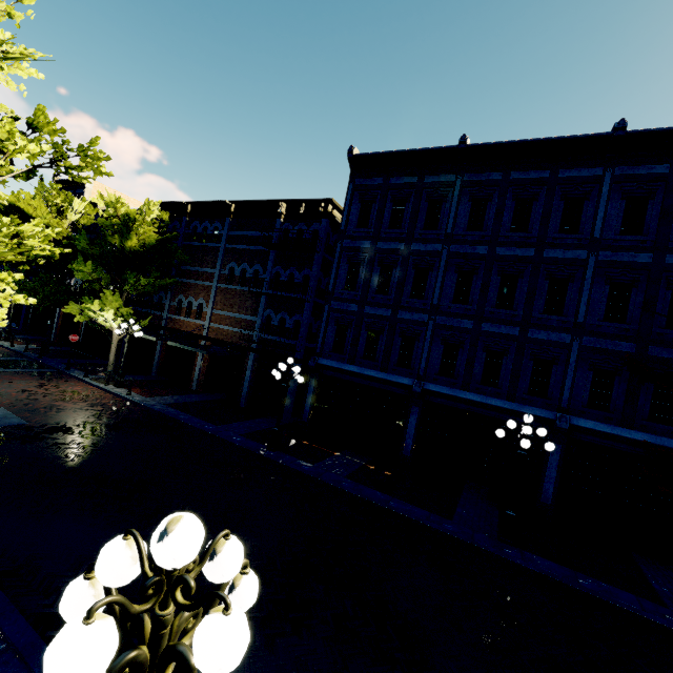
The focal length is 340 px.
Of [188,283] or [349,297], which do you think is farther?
[188,283]

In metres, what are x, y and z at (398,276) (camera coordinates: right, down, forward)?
(2.70, -2.65, 14.75)

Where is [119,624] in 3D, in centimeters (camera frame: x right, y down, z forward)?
(-118, 157, 184)

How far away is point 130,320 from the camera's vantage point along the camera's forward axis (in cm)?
1791

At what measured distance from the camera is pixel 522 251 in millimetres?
12734

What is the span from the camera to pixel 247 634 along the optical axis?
153cm

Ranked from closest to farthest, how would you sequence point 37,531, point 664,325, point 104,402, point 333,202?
point 37,531
point 664,325
point 104,402
point 333,202

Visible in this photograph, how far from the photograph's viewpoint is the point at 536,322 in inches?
489

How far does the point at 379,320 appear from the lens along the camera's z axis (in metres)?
15.1

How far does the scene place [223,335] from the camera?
804 inches

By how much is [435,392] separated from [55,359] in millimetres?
23584

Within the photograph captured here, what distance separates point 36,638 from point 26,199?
24.2m

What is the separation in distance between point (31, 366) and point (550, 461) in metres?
26.1

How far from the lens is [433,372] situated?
1388 cm

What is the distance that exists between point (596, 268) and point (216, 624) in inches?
573

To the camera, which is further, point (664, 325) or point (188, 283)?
point (188, 283)

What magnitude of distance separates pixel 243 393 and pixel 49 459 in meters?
10.0

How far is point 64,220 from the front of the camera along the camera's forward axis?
22.8 meters

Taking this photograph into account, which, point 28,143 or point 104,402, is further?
point 104,402

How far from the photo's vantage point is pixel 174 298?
74.6ft

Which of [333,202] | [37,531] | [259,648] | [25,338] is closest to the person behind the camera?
[259,648]

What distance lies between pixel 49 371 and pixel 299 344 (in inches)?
561

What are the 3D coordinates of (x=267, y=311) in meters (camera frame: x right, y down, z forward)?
(-3.91, -1.40, 19.08)
